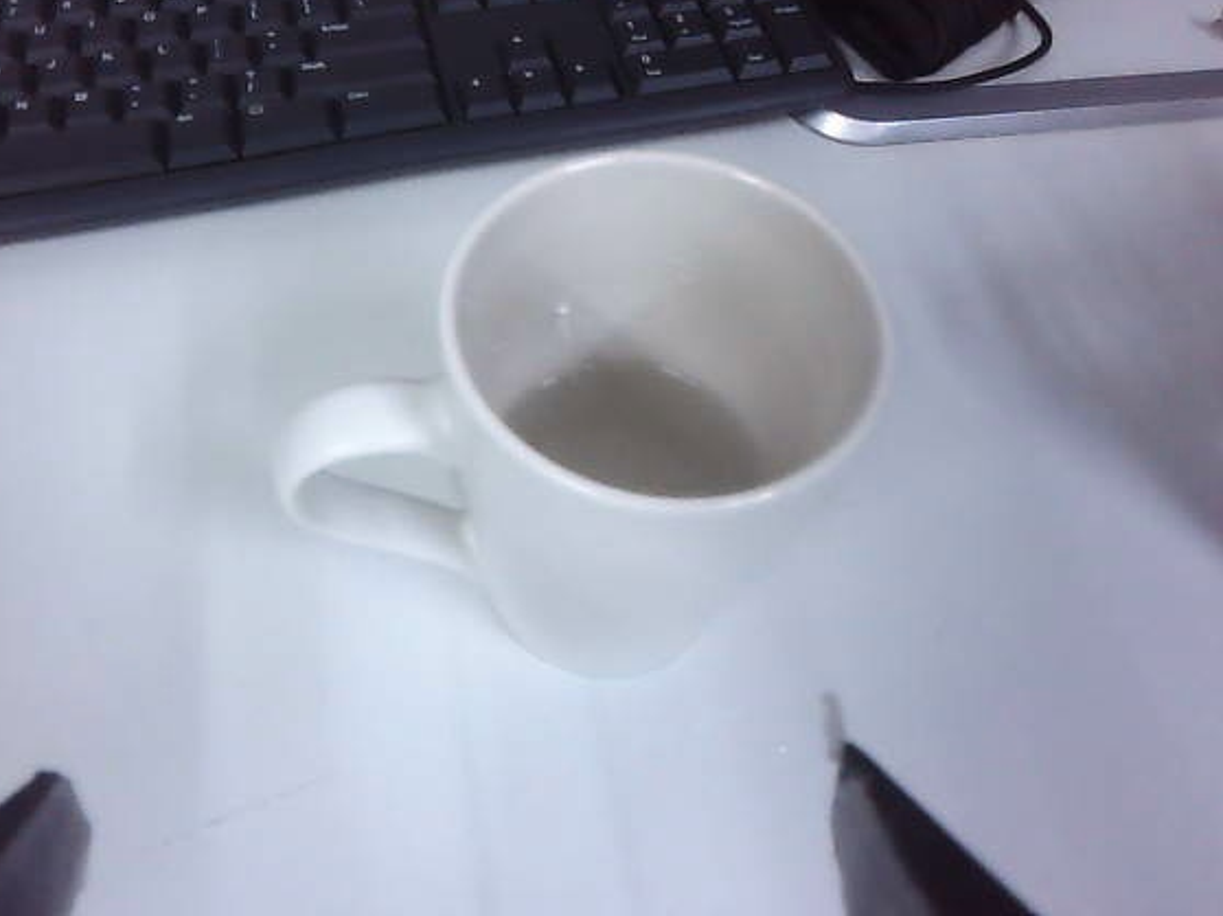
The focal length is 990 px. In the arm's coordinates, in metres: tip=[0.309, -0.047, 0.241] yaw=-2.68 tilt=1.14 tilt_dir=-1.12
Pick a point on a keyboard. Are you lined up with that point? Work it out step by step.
Keyboard: at (266, 42)
Spot straight below the gripper: below the picture
Error right in the picture ≈ -0.093 m
Error up in the picture ≈ 0.290 m
Picture right, in the arm's axes = (cos(yaw), sin(yaw)) = (cos(-2.68), sin(-2.68)) = (-0.895, -0.445)
Picture up, in the arm's axes = (-sin(yaw), cos(yaw)) = (0.445, -0.895)
Move = error right · picture right + error up · picture up = -0.093 · (-0.895, -0.445) + 0.290 · (0.445, -0.895) = (0.212, -0.218) m
Goal = tip + move = (0.309, -0.047) + (0.212, -0.218) = (0.521, -0.265) m
Length of the move = √(0.212² + (-0.218)²) = 0.304 m
Lined up (within 0.02 m)? 0.304 ≥ 0.02, so no
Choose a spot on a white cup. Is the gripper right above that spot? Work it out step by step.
White cup: at (663, 415)
Spot straight below the gripper: below the picture
Error right in the picture ≈ 0.044 m
Error up in the picture ≈ 0.130 m
Picture right, in the arm's axes = (cos(yaw), sin(yaw)) = (cos(-2.68), sin(-2.68)) = (-0.895, -0.445)
Picture up, in the arm's axes = (-sin(yaw), cos(yaw)) = (0.445, -0.895)
Move = error right · picture right + error up · picture up = 0.044 · (-0.895, -0.445) + 0.130 · (0.445, -0.895) = (0.018, -0.136) m
Goal = tip + move = (0.309, -0.047) + (0.018, -0.136) = (0.327, -0.183) m
Length of the move = √(0.018² + (-0.136)²) = 0.137 m
Lined up (within 0.02 m)? 0.137 ≥ 0.02, so no
